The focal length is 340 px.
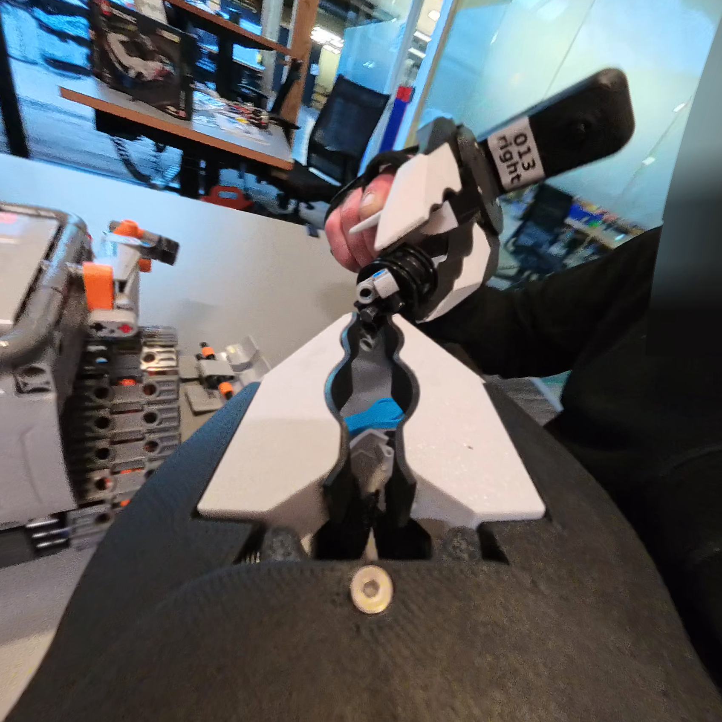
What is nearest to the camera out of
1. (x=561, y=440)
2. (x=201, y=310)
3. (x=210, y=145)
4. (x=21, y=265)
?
(x=21, y=265)

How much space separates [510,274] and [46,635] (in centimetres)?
361.6

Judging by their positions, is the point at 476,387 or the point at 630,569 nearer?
the point at 630,569

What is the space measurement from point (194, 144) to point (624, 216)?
7.386 ft

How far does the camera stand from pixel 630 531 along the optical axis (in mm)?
59

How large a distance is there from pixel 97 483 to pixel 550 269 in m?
3.136

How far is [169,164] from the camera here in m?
2.576

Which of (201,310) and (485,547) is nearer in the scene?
(485,547)

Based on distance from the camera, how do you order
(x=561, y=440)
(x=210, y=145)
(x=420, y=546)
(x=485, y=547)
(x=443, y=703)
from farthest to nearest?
(x=210, y=145) > (x=561, y=440) > (x=420, y=546) > (x=485, y=547) > (x=443, y=703)

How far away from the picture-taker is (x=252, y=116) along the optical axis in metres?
1.724

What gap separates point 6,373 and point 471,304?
38.6cm

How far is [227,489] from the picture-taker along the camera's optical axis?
6.9cm

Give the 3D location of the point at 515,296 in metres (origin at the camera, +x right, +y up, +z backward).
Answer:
(0.205, 0.085, -0.439)

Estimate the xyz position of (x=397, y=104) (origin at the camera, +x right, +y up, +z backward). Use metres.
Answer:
(0.499, 3.348, -4.357)

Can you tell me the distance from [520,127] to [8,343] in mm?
268

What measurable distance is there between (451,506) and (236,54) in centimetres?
685.6

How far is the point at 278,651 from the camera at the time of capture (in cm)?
4.5

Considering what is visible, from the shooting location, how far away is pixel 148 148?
2746mm

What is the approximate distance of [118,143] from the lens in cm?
159.6

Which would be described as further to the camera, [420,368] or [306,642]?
[420,368]

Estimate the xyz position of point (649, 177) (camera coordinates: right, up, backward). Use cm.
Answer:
(149.5, 95.0, -168.1)

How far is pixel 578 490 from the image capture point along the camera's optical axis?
6.6 cm

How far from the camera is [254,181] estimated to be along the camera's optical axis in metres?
3.156
